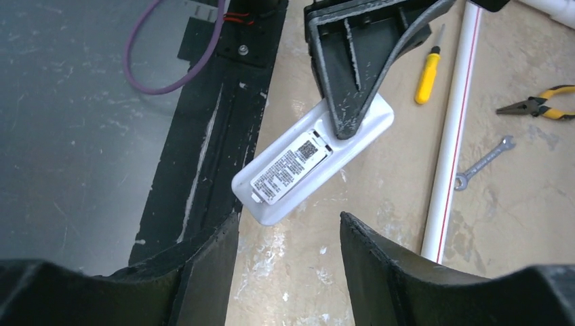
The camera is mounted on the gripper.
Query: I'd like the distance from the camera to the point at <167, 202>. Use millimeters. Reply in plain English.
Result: The photo places the point at <167, 202> at a depth of 345mm.
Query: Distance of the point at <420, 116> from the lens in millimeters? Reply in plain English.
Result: The z-distance from the camera to the point at <420, 116> is 431mm.
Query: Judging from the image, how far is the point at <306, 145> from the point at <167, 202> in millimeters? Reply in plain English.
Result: The distance of the point at <306, 145> from the point at <167, 202> is about 206mm.
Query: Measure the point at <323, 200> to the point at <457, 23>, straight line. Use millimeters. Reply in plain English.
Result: Taking depth into account, the point at <323, 200> and the point at <457, 23> are 377mm apart.
